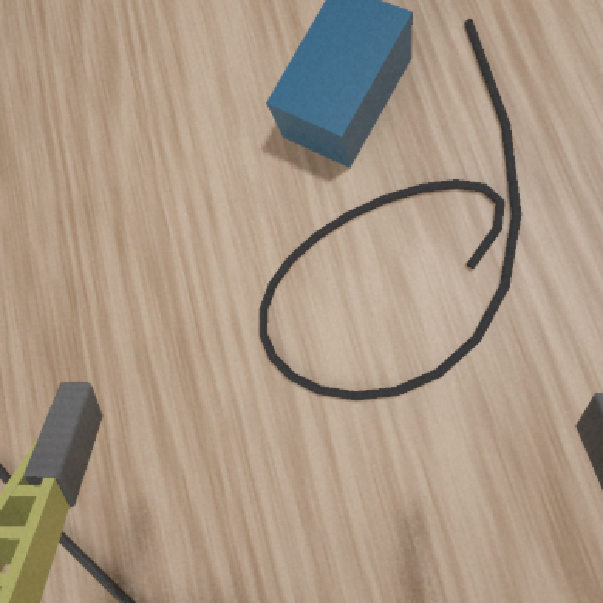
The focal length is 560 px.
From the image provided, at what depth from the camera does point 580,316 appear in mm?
279

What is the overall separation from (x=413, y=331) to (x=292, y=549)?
0.124 m

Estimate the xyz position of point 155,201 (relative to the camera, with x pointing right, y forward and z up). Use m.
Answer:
(-0.087, 0.328, 0.059)

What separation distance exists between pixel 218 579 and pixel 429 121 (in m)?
0.264

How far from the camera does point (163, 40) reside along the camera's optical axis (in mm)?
343

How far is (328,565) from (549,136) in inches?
9.60

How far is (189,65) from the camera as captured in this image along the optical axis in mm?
337

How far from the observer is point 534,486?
0.273 m

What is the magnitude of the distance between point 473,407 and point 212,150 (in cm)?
20.1

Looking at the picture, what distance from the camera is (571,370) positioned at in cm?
27.7

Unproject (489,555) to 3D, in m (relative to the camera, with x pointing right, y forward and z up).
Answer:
(0.087, 0.272, -0.117)

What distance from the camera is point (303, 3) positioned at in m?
0.329

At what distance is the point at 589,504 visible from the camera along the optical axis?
10.55 inches

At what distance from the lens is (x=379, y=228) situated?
30.2cm
